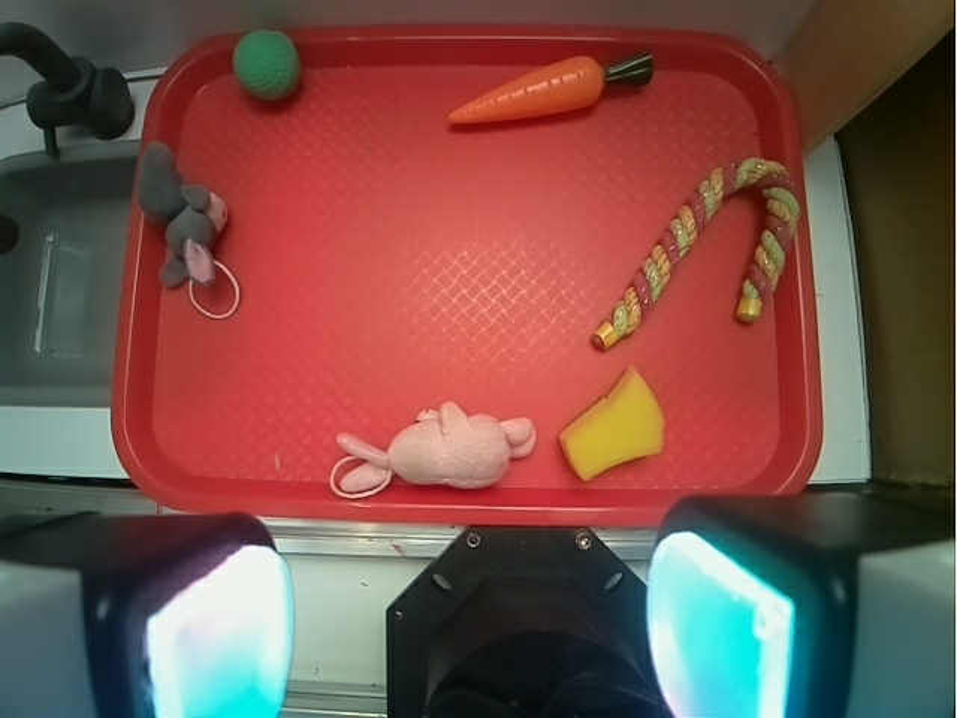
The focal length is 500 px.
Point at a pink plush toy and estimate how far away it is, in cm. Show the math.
Location: (447, 449)
Opposite edges: (343, 450), (536, 442)
Size in the image = √((536 − 343)² + (450 − 442)²) = 193 px
True size ≈ 11.5 cm
Depth = focal length × true size / size in the image = 500 × 11.5 / 193 = 29.8 cm
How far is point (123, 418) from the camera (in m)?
0.301
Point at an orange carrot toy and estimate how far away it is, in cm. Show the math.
Location: (548, 94)
Opposite edges: (449, 115), (652, 64)
Size in the image = √((652 − 449)² + (115 − 64)²) = 209 px
True size ≈ 13.9 cm
Depth = focal length × true size / size in the image = 500 × 13.9 / 209 = 33.3 cm
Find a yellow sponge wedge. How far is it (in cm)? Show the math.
Location: (613, 431)
Opposite edges: (576, 475), (656, 400)
Size in the image = √((656 − 576)² + (475 − 400)²) = 110 px
True size ≈ 6.5 cm
Depth = focal length × true size / size in the image = 500 × 6.5 / 110 = 29.5 cm
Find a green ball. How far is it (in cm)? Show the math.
Location: (265, 65)
Opposite edges: (234, 65), (299, 65)
Size in the image = 299 − 234 = 65 px
True size ≈ 4.4 cm
Depth = focal length × true size / size in the image = 500 × 4.4 / 65 = 33.8 cm
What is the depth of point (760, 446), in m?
0.302
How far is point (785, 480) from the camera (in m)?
0.283
